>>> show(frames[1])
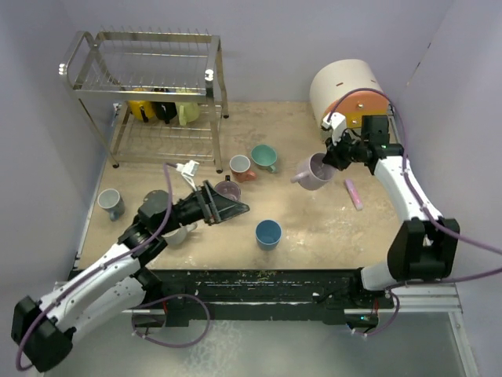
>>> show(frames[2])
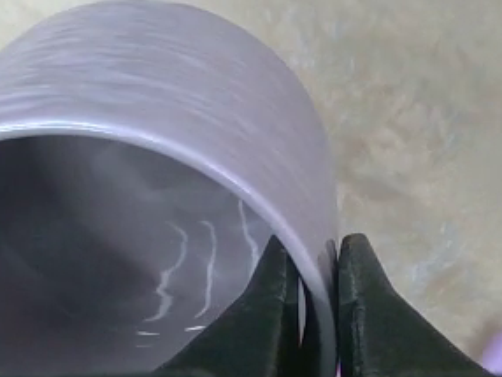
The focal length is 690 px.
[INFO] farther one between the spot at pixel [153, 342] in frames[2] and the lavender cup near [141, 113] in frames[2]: The spot at pixel [153, 342] in frames[2].
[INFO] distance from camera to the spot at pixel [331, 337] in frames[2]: 11.4 centimetres.
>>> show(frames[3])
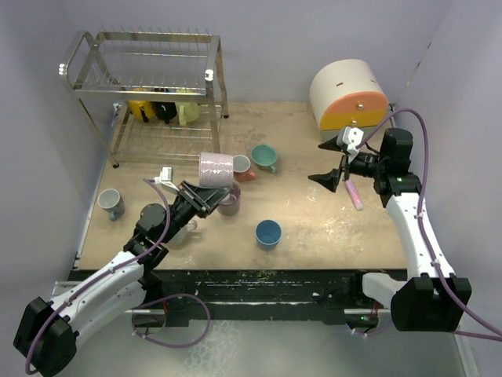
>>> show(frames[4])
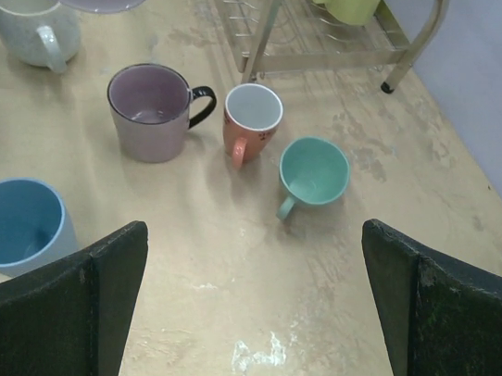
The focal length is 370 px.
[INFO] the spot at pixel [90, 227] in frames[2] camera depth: 18.2 centimetres.
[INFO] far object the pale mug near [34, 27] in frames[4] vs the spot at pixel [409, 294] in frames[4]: The pale mug near [34, 27] in frames[4].
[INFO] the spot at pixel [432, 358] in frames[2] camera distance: 8.1 centimetres.
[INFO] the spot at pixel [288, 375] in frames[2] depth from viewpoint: 7.7 centimetres.
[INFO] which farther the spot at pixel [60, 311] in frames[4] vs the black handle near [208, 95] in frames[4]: The black handle near [208, 95] in frames[4].
